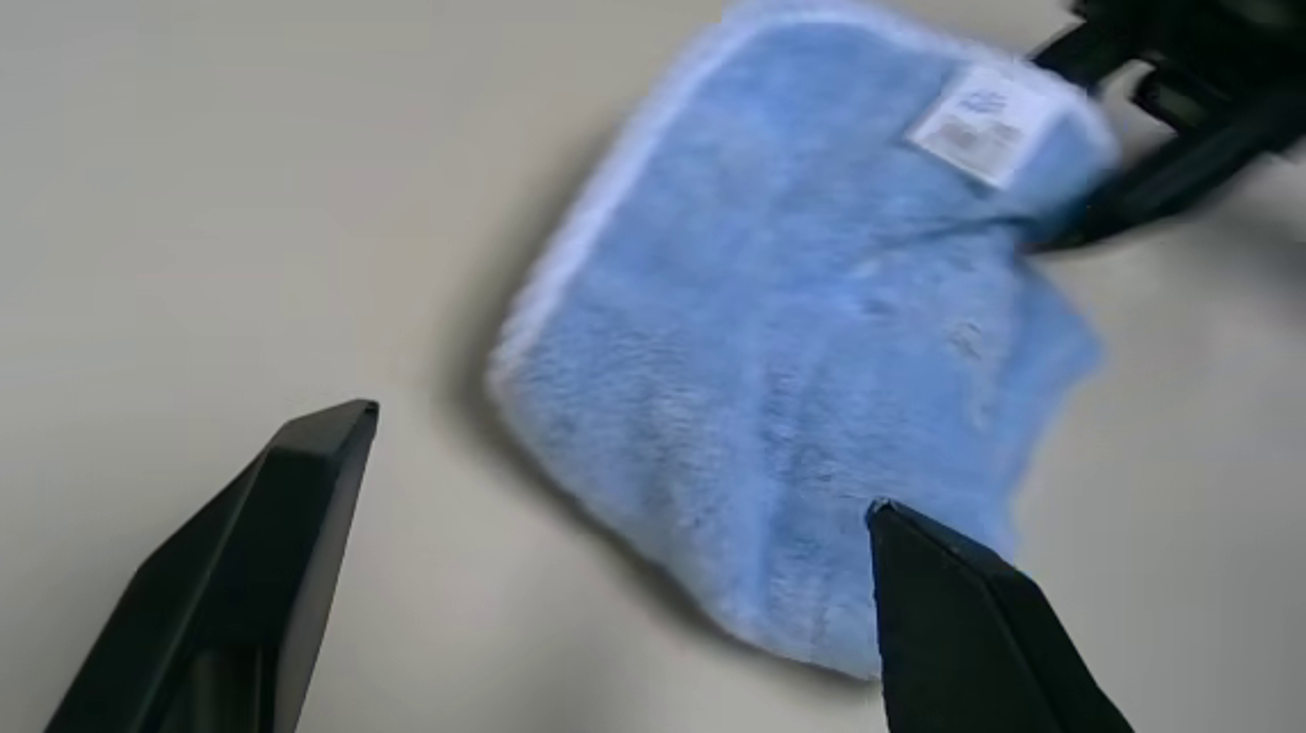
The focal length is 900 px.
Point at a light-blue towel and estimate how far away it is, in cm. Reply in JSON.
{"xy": [690, 373], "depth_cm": 19.6}
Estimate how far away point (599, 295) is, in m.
0.197
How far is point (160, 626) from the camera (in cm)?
7.6
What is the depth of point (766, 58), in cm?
22.8
